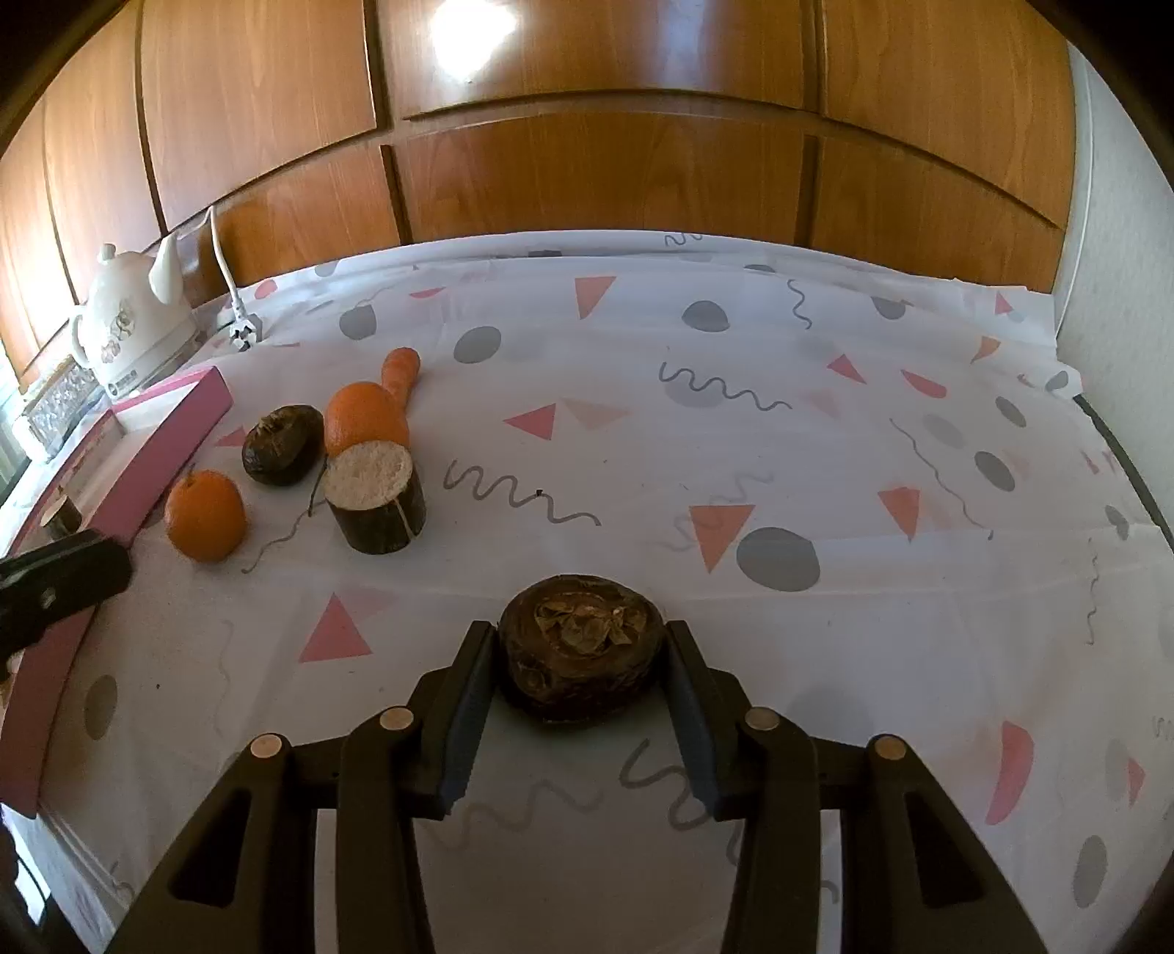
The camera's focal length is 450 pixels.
[request] Can you estimate how wide the dark brown fruit seen at 580,641 actually is (cm)? No need to be exact. Number only.
[reply] 4
[request] What's farther from the viewpoint: the patterned cloth or the dark brown fruit seen at 580,641?
[reply] patterned cloth
